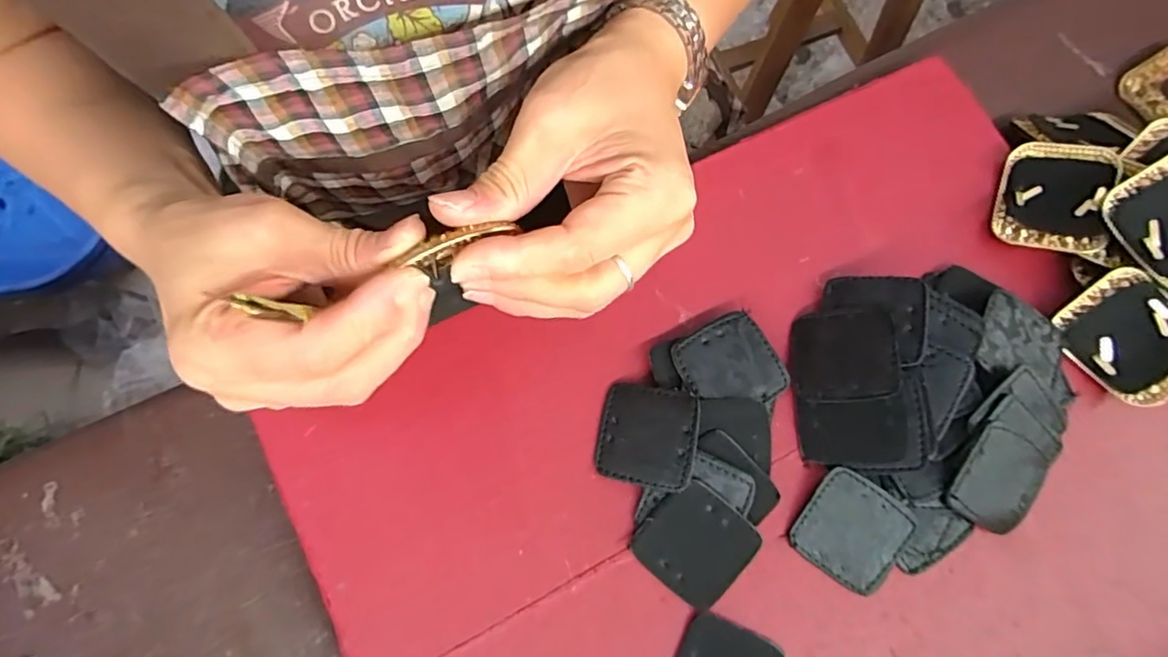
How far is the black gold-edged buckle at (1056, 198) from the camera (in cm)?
28.8
